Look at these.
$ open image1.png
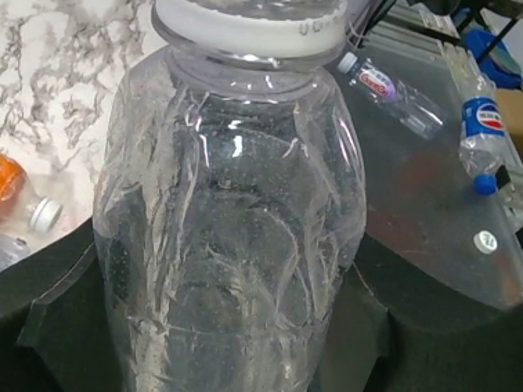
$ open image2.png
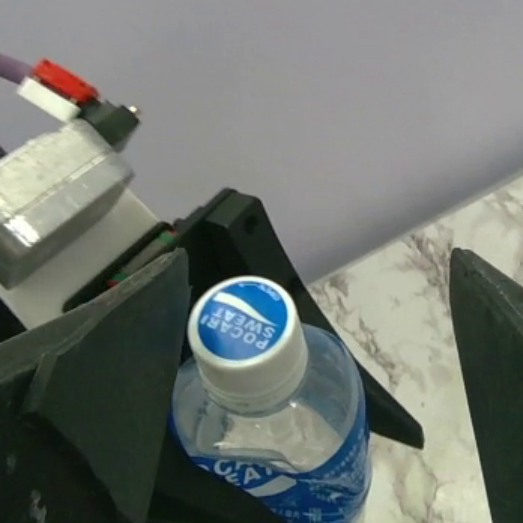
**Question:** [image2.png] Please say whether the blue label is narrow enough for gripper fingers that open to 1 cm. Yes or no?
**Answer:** No

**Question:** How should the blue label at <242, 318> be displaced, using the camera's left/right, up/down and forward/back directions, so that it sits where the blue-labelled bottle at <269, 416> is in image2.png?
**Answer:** Right by 0.6 cm, then down by 3.3 cm, then forward by 1.5 cm

